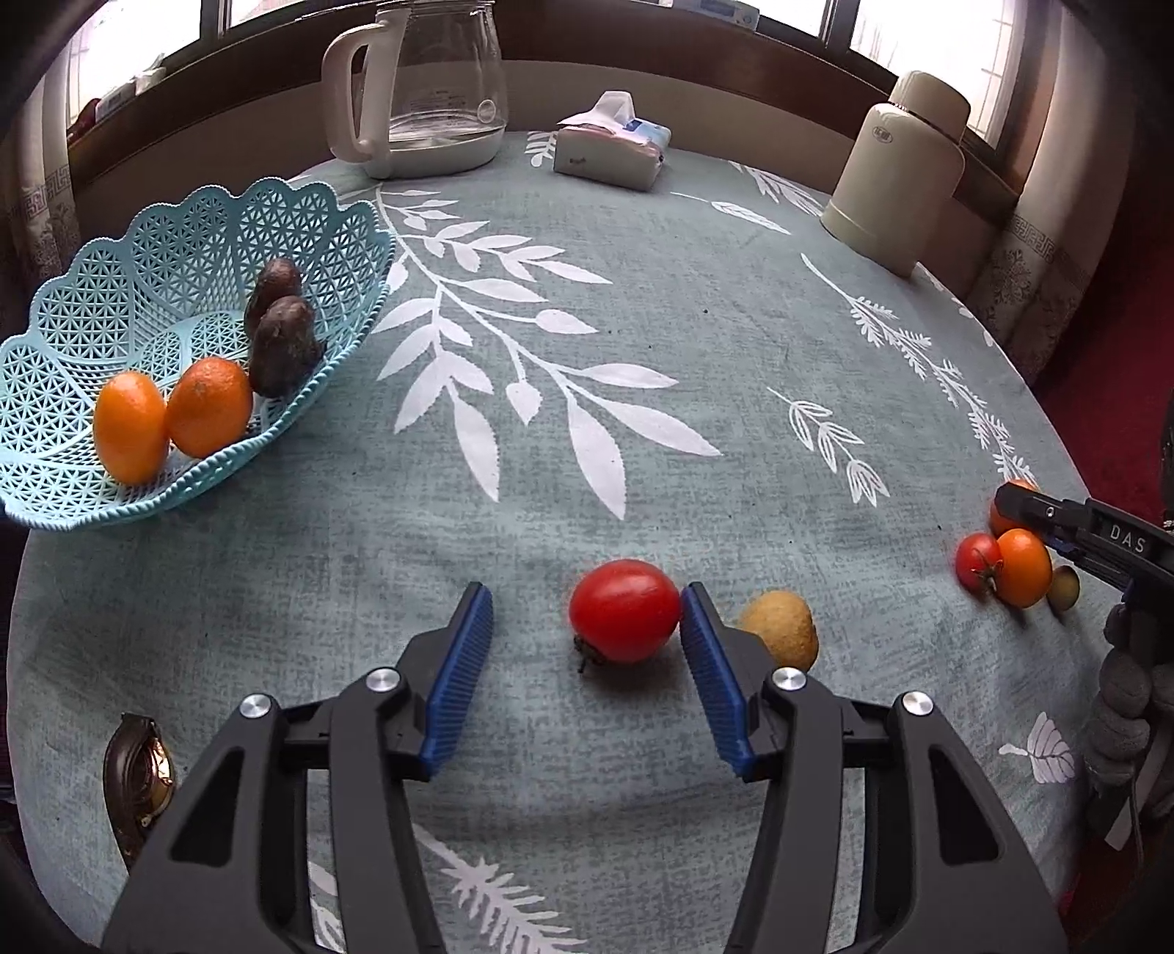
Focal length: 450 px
<question>In terms of width, is the tomato at x=625, y=607 smaller than 5 centimeters? Format: JSON</question>
<answer>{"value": true}</answer>
<question>What displacement of the small yellow-brown fruit at x=776, y=617, in camera-frame left/right, up/down and forward/back, would make it coincide with the tomato at x=625, y=607? In cm, please. Use signs: + is left and up and forward. Format: JSON</question>
<answer>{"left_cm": 4.3, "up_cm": 0.7, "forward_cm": -0.7}</answer>
